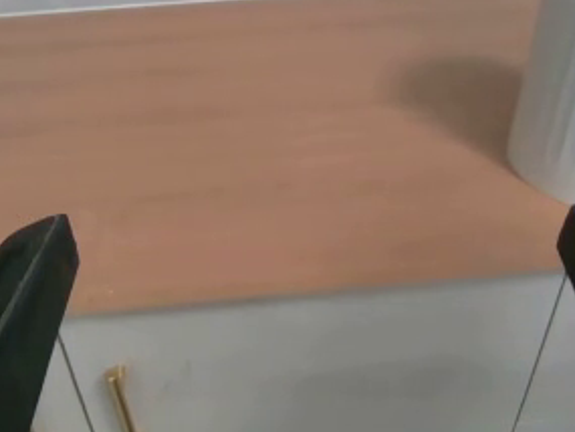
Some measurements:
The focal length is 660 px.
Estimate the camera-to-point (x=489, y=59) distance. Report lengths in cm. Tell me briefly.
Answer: 73 cm, roughly.
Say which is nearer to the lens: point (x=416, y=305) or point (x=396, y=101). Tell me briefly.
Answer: Point (x=416, y=305), it seems.
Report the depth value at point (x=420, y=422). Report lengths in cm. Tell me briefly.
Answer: The depth is 58 cm.
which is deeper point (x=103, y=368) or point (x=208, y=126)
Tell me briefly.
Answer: Point (x=208, y=126) lies farther out.
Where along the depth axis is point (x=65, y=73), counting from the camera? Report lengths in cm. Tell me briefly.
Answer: 73 cm, roughly.
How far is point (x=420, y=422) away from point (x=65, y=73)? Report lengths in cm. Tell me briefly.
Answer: Close to 52 cm.
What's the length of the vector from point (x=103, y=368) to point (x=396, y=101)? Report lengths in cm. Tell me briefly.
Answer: roughly 37 cm
